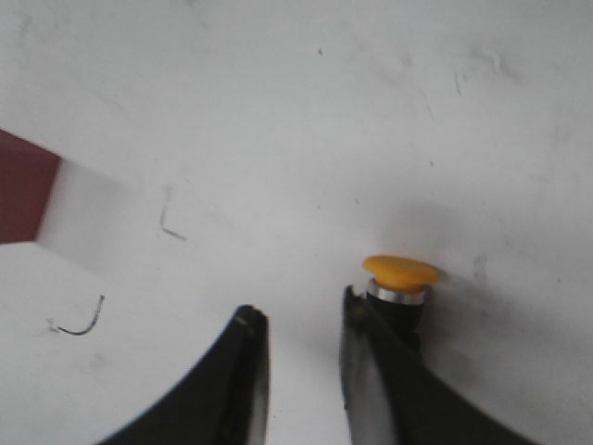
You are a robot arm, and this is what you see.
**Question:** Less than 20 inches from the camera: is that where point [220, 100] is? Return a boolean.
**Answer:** true

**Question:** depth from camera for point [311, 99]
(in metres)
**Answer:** 0.258 metres

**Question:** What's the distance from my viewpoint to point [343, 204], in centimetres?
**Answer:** 25.5 centimetres

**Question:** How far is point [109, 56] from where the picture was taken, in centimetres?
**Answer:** 28.7 centimetres

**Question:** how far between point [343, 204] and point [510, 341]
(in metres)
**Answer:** 0.111 metres

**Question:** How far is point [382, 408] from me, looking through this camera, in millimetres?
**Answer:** 71 millimetres

